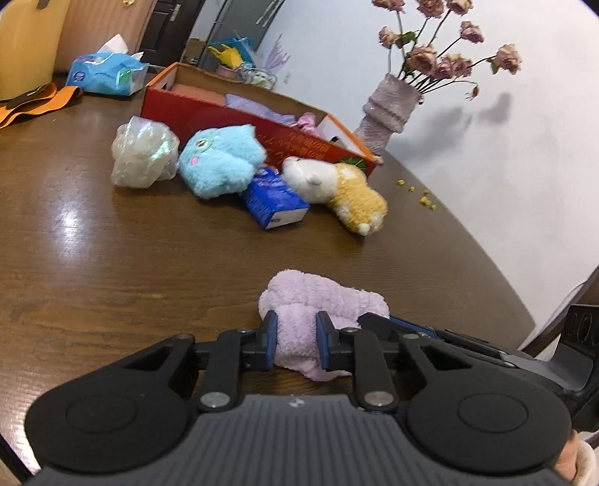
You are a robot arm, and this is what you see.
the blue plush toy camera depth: 24 centimetres
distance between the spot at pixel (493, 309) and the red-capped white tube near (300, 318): Not found
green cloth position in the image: No green cloth in this image
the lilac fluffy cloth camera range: 17 centimetres
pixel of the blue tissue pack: (275, 202)
